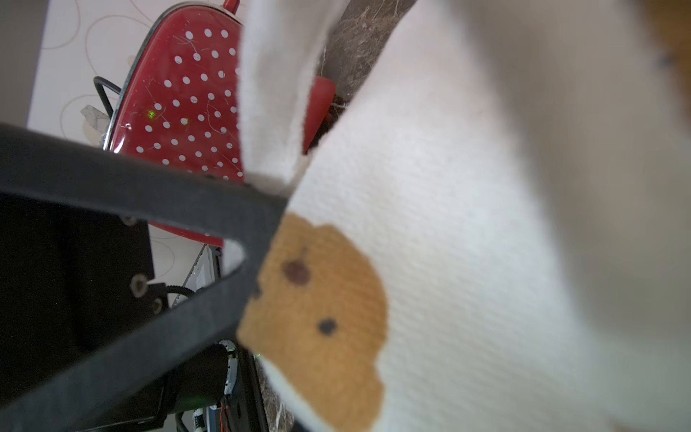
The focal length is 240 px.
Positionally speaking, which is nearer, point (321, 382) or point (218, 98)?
point (321, 382)

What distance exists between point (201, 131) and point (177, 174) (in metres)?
0.261

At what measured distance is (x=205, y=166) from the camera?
282mm

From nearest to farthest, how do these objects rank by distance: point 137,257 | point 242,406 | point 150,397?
1. point 137,257
2. point 150,397
3. point 242,406

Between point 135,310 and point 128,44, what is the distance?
0.452 meters

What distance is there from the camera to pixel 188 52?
243mm

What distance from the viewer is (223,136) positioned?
0.279 m

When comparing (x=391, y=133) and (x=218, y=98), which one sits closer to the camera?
(x=391, y=133)

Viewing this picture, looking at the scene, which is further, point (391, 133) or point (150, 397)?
point (150, 397)

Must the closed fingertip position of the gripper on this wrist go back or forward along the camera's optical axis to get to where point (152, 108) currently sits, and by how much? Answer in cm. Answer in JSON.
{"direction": "forward", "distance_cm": 15.0}

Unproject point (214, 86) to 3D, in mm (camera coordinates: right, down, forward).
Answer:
(-138, -128, 260)

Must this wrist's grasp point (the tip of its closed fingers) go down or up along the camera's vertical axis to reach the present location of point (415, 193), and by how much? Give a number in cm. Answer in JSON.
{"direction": "up", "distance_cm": 5.5}

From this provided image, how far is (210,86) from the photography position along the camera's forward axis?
25.8cm

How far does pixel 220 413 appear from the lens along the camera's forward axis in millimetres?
295

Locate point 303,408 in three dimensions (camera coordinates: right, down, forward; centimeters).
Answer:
(-0.8, 3.5, 4.7)

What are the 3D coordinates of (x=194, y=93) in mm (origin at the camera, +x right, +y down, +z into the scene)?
(-156, -119, 255)

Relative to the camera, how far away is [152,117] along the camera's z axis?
9.75 inches

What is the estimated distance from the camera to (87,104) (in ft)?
1.129

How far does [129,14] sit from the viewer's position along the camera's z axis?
1.128ft

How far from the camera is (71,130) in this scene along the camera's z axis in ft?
1.141

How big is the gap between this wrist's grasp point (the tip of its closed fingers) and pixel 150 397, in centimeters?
25.8

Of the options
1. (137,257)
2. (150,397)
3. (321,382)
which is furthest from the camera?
(150,397)

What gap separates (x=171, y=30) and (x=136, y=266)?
0.866ft

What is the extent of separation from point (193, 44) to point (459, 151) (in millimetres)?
300

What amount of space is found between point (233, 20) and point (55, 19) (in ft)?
0.867

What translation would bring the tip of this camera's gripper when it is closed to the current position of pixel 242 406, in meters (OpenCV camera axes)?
(-0.113, 0.150, 0.176)
